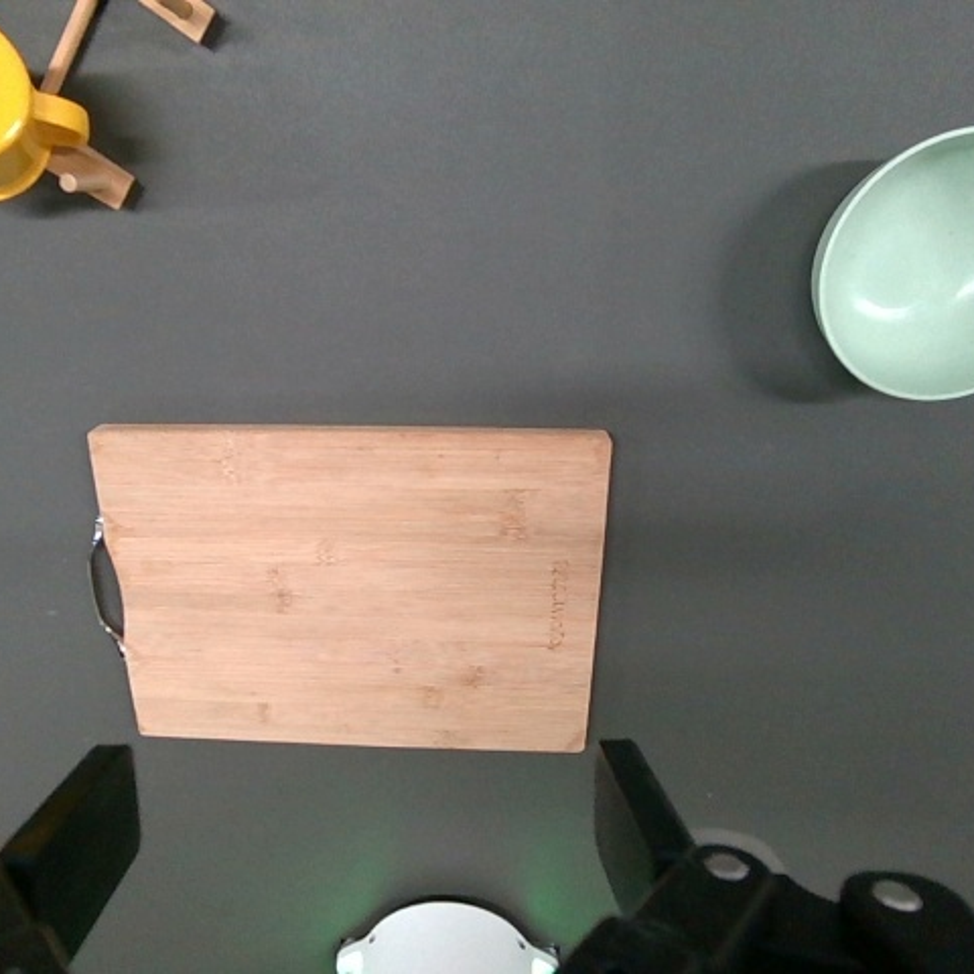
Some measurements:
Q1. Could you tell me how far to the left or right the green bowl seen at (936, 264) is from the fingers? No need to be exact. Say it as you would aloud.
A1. Thirty centimetres to the right.

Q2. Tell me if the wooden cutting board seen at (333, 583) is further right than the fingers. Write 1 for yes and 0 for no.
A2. 0

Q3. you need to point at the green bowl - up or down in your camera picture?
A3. Up.

